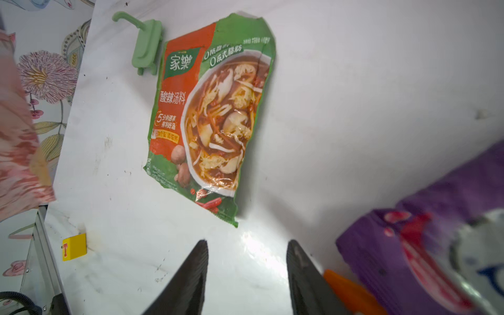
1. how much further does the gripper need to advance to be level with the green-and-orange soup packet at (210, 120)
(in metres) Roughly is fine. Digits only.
0.07
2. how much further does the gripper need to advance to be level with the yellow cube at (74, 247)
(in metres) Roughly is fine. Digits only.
0.11
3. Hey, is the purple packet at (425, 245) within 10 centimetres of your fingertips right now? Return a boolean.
true
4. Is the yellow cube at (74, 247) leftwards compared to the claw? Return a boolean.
true
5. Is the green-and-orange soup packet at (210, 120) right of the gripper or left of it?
left
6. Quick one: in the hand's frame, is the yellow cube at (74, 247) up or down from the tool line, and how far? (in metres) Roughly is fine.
down: 0.15
